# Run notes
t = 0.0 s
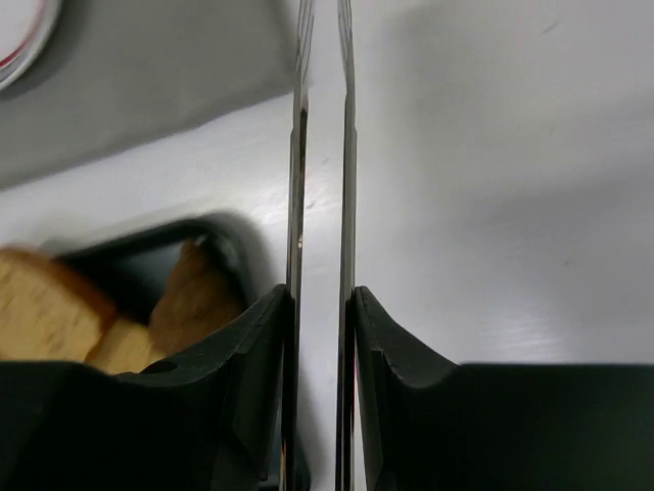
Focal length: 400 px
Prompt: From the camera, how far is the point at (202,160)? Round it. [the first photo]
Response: 29 cm

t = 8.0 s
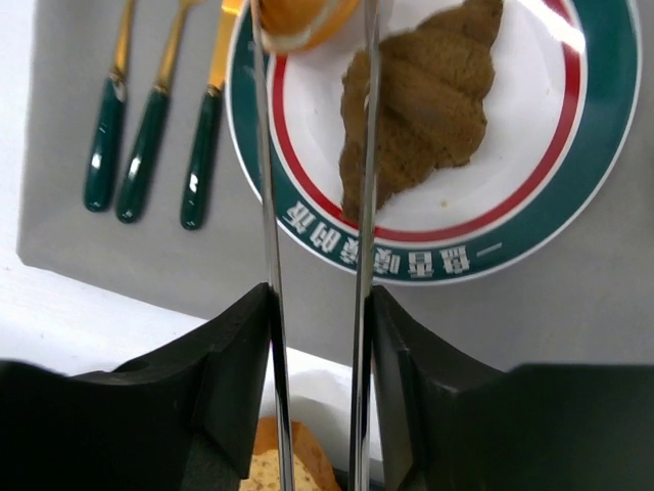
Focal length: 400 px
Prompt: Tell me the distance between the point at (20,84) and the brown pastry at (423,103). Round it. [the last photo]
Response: 27 cm

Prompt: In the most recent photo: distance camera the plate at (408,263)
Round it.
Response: 22 cm

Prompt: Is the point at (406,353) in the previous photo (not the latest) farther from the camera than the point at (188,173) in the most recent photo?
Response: no

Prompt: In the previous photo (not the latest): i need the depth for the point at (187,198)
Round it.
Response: 30 cm

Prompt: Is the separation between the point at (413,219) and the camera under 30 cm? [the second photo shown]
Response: yes

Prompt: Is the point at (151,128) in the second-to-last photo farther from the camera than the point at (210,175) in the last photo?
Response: yes

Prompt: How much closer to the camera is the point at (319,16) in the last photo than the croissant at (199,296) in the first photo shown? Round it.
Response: 10 cm

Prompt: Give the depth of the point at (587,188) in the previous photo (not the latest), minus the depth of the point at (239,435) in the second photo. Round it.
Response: 14 cm

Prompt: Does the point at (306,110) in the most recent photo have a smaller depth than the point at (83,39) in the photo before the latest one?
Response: yes

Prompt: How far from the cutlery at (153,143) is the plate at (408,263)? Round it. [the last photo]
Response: 17 cm

